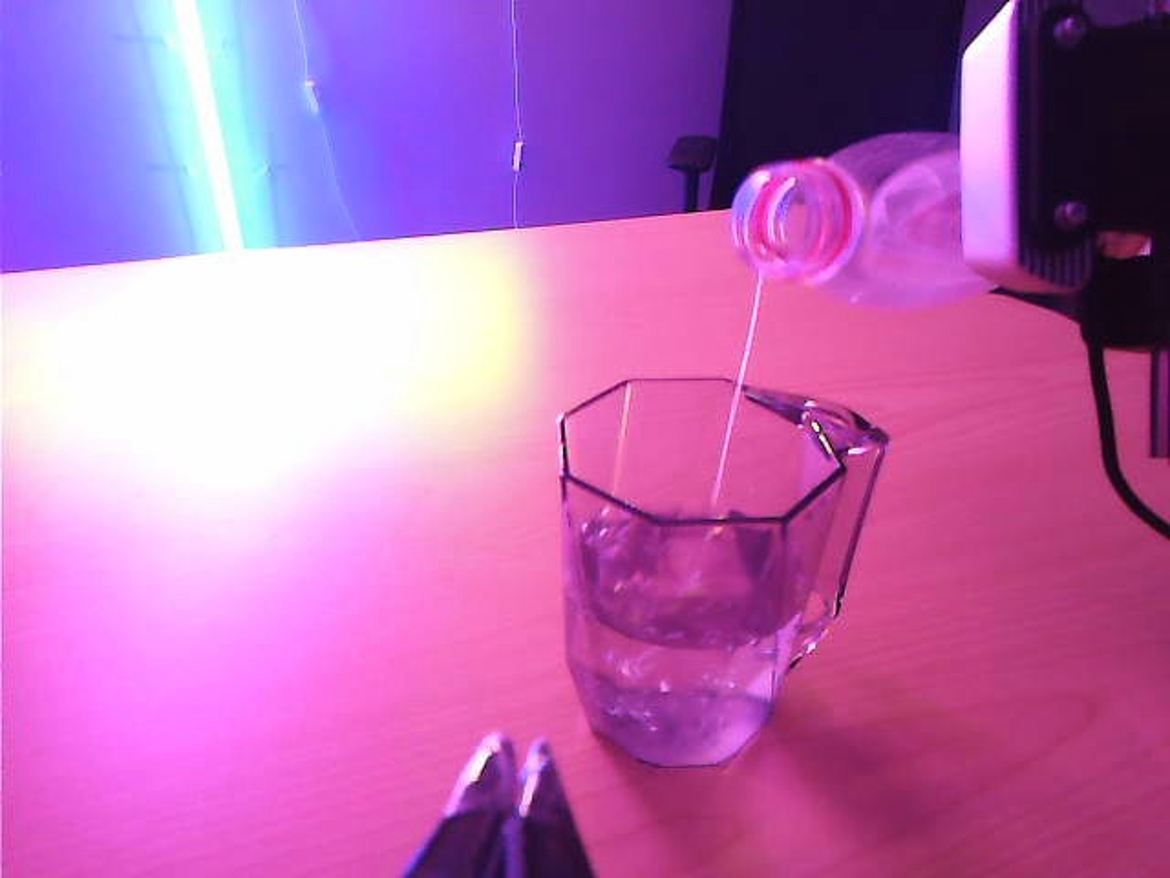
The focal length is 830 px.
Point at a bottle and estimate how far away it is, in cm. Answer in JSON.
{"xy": [860, 224], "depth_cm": 23.2}
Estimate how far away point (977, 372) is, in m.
0.51
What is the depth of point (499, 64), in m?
1.74
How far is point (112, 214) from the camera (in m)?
1.63
